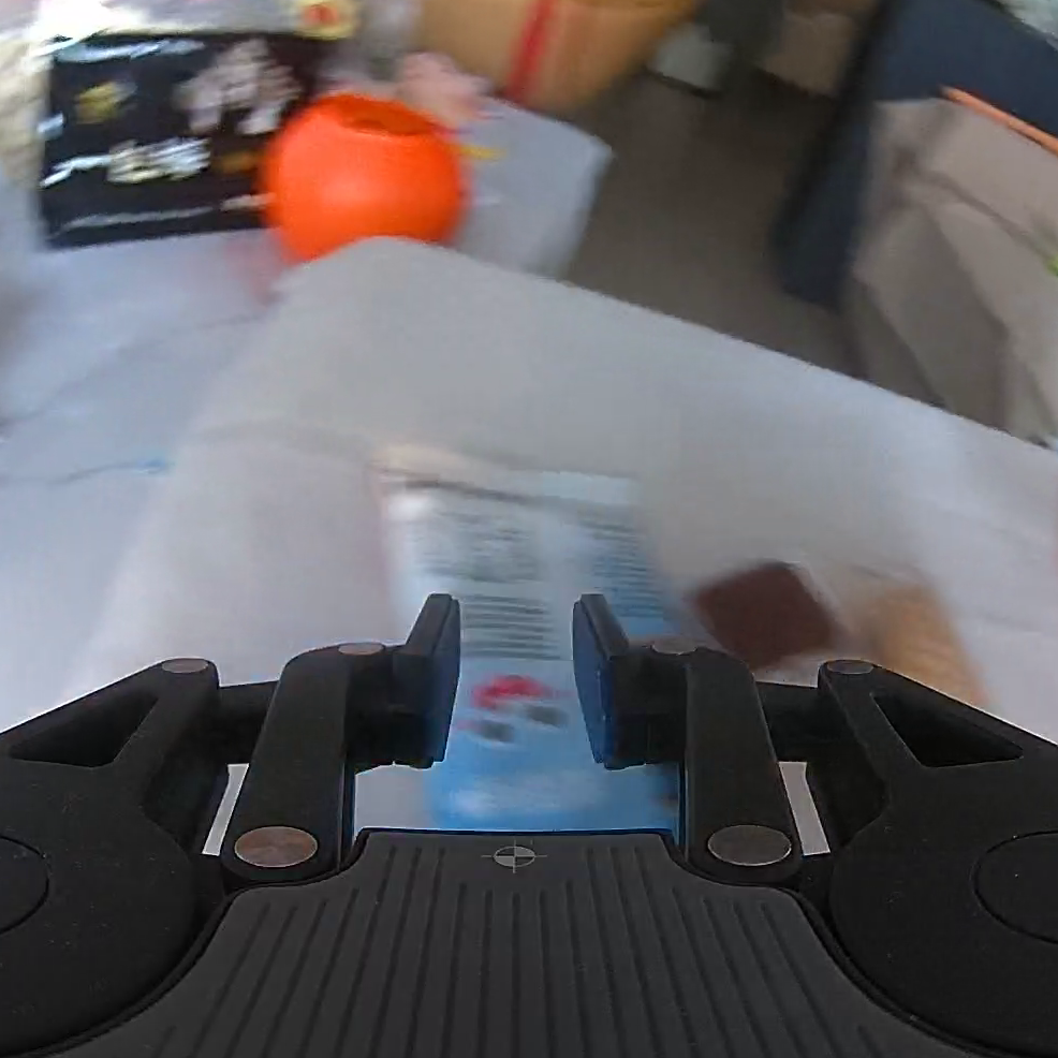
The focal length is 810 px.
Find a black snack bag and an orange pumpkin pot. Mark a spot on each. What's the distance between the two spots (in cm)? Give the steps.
Black snack bag: at (160, 125), depth ~ 53.6 cm
Orange pumpkin pot: at (356, 169), depth ~ 52.6 cm
Gap across the image ~ 16.6 cm
Depth gap = 53.6 - 52.6 = 1.0 cm
Total distance = sqrt(gap across the image**2 + depth gap**2) = sqrt(16.6**2 + 1.0**2) = 16.6 cm
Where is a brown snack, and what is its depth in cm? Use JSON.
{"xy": [762, 614], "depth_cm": 26.5}
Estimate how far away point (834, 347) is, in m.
1.78
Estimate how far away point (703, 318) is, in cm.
171.1
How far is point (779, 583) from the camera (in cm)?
28.0
